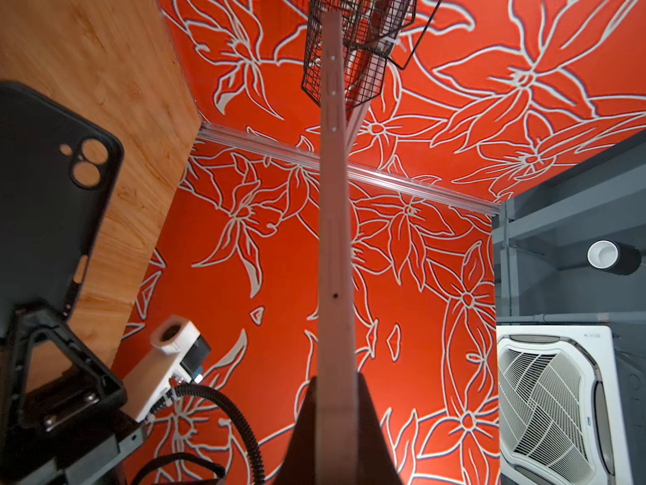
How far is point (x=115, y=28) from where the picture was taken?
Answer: I'd say 38 centimeters.
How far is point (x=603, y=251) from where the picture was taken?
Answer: I'd say 145 centimeters.
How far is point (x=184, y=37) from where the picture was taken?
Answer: I'd say 54 centimeters.
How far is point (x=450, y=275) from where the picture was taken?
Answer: I'd say 81 centimeters.
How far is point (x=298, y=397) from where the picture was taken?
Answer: I'd say 67 centimeters.
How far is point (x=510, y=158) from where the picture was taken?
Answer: I'd say 66 centimeters.
